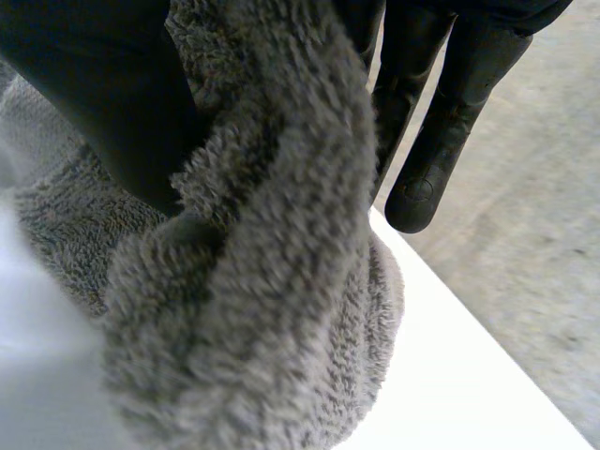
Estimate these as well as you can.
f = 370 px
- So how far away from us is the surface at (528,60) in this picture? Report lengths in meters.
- 0.569 meters
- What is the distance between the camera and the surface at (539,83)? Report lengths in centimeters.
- 55.6 centimeters
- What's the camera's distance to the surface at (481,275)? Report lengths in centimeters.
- 56.8 centimeters
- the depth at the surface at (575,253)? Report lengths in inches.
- 19.8 inches
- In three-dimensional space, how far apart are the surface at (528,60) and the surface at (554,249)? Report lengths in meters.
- 0.295 meters
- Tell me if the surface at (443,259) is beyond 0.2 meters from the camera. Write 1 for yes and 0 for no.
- 1
